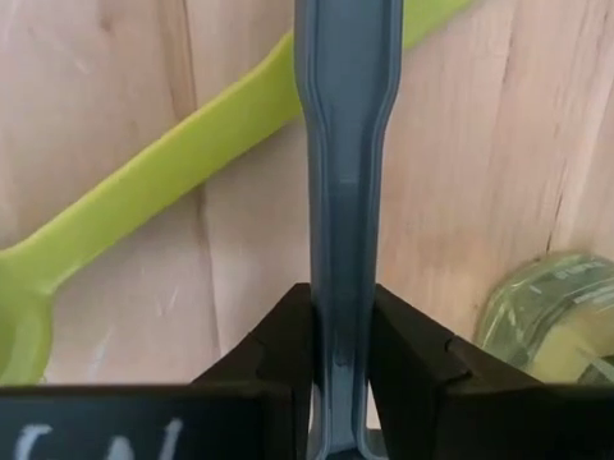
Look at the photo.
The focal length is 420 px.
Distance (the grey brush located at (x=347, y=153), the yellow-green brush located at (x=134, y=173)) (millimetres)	53
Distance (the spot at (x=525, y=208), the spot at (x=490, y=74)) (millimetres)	53
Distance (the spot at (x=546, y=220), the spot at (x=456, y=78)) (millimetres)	71
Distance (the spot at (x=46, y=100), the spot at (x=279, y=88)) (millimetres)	54
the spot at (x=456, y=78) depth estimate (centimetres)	12.4
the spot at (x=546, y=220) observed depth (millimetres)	158
